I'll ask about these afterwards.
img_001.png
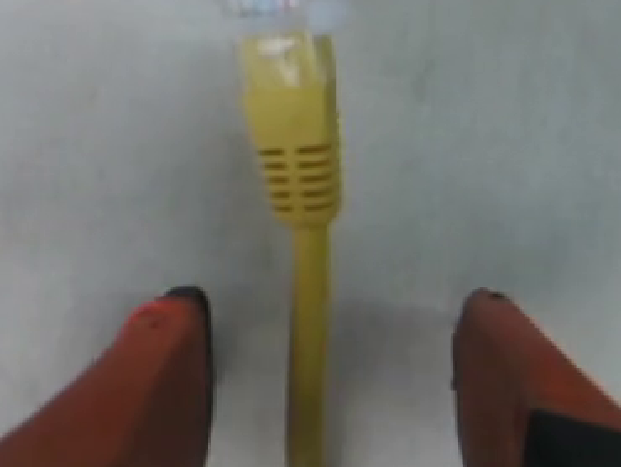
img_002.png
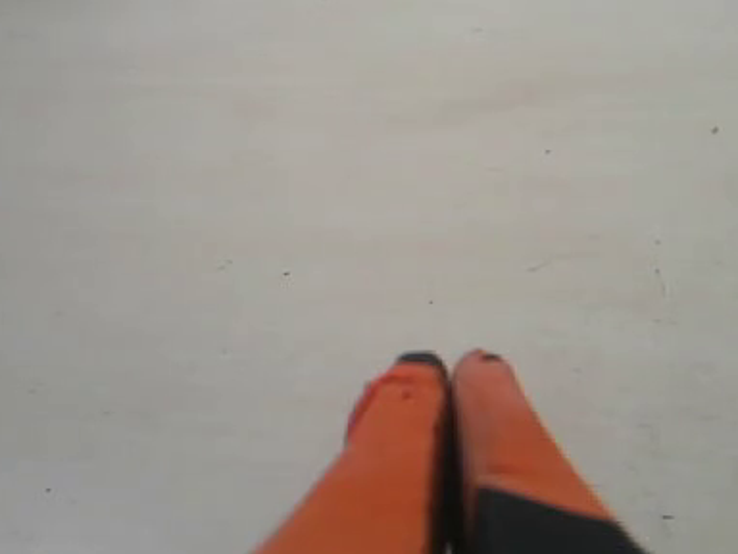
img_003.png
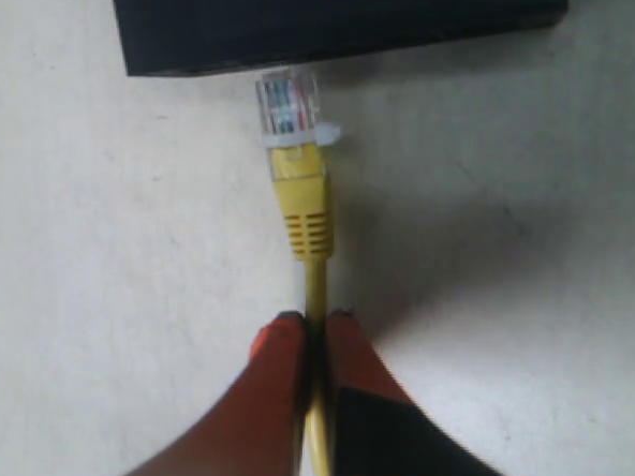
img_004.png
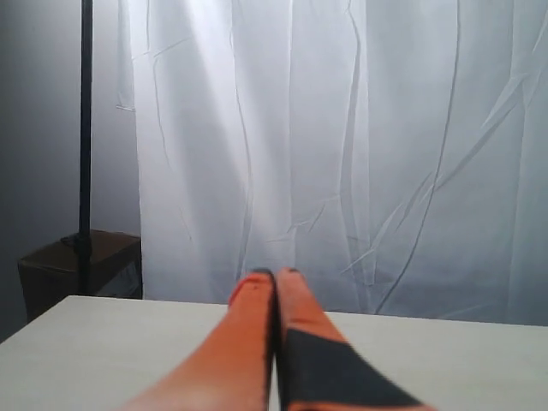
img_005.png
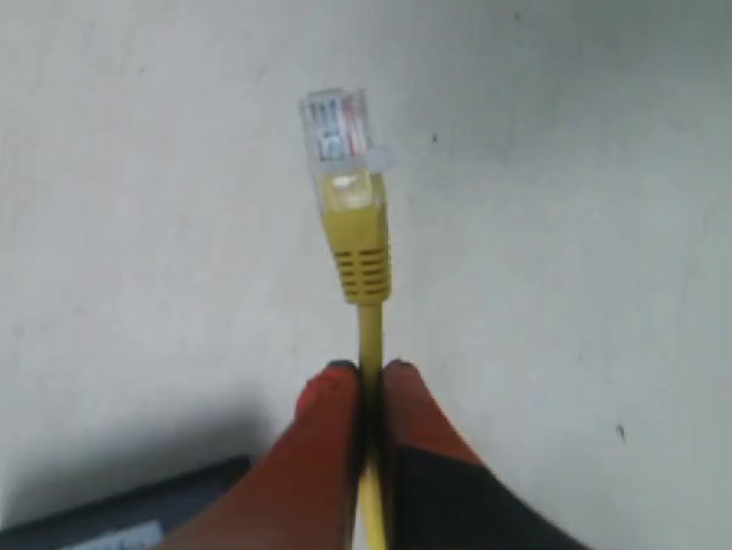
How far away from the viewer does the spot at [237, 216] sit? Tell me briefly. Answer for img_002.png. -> 44.4 centimeters.
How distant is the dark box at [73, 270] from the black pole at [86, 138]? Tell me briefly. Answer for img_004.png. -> Estimated: 27.5 centimeters.
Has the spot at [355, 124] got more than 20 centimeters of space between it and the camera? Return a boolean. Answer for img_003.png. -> false
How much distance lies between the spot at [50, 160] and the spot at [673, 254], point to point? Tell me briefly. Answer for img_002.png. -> About 31.2 centimeters, straight-line.
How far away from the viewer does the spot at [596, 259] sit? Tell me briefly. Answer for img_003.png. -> Looks like 10.4 centimeters.
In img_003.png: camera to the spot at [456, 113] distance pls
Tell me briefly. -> 10.6 centimeters or so.
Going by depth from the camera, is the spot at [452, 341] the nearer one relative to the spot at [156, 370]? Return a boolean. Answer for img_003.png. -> true
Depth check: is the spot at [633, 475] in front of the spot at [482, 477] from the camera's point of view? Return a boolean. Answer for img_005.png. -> false
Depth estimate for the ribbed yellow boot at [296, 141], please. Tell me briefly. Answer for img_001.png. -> Roughly 12.0 centimeters from the viewpoint.
